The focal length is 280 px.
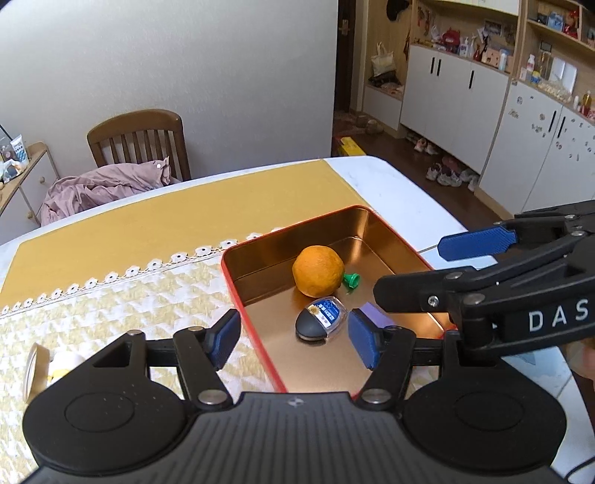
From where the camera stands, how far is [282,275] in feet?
1.043

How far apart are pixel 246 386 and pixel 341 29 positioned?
120.16 inches

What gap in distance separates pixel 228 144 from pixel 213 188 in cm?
76.2

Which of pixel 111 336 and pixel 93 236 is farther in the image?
pixel 93 236

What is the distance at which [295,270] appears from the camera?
0.915 feet

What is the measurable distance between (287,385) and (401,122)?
2604mm

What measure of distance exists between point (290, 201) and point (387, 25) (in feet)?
9.502

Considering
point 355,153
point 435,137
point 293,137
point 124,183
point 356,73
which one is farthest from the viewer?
point 356,73

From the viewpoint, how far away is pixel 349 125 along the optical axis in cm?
251.9

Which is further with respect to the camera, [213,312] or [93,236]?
[93,236]

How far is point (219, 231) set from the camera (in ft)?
1.250

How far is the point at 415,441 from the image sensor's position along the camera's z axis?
4.1cm

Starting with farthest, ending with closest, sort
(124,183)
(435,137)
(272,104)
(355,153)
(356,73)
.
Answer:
1. (356,73)
2. (435,137)
3. (355,153)
4. (272,104)
5. (124,183)

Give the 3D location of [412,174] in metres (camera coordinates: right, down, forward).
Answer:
(0.888, -0.563, 1.925)

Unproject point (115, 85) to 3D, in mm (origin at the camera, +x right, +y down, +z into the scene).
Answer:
(-665, -607, 738)

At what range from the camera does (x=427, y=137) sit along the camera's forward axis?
2051mm

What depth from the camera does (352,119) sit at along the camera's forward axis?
2611 millimetres

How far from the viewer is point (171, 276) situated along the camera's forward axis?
325 millimetres

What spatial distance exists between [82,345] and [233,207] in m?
0.295

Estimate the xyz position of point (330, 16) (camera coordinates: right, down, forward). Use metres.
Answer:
(0.148, -0.964, 0.854)

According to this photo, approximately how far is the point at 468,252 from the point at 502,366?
0.100 meters

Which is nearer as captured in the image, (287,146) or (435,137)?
(287,146)

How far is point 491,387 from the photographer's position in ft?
0.168
